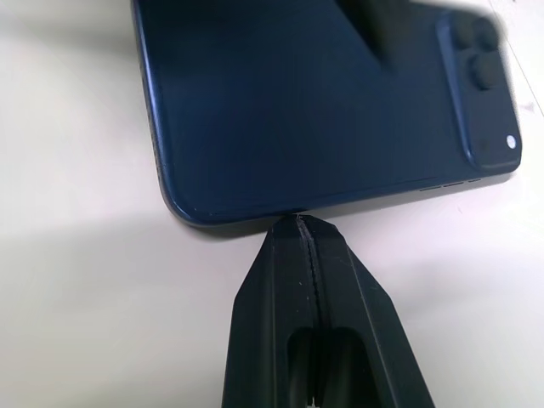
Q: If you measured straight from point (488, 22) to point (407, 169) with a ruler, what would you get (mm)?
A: Approx. 93 millimeters
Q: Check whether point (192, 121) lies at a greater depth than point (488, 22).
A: No
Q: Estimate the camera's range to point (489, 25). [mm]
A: Approx. 149 millimeters
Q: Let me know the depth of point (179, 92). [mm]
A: Approx. 88 millimeters
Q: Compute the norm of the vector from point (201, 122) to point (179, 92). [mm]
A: Approx. 10 millimeters
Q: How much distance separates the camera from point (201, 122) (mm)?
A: Approx. 88 millimeters
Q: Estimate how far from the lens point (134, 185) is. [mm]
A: Approx. 95 millimeters
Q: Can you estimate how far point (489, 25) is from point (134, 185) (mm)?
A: Approx. 165 millimeters
